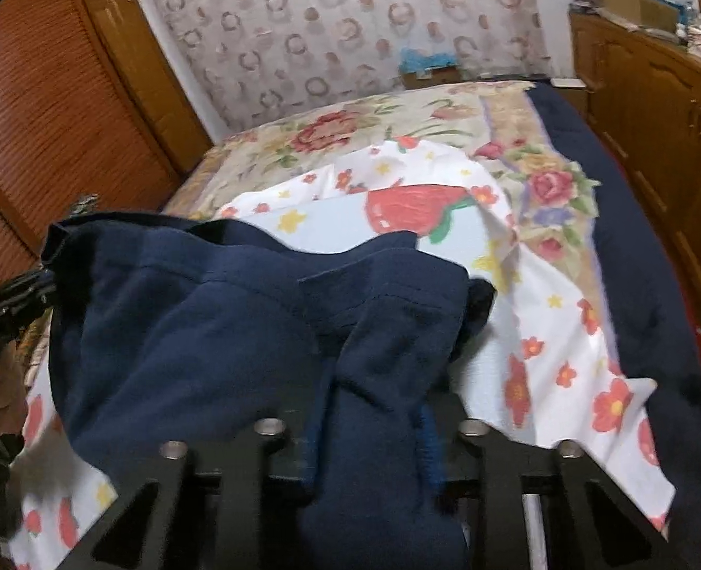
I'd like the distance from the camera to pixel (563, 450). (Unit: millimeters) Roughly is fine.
59 mm

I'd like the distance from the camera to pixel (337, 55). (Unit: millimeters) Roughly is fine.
1521 mm

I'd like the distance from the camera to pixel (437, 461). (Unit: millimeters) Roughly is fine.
64 mm

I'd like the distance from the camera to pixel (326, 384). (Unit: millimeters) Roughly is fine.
91 mm

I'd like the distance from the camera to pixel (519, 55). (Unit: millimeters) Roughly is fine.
1260 mm

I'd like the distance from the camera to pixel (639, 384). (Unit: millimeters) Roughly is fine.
236 mm

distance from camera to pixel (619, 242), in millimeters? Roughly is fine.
404 mm

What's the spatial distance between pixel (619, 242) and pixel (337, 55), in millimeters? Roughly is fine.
1738 mm

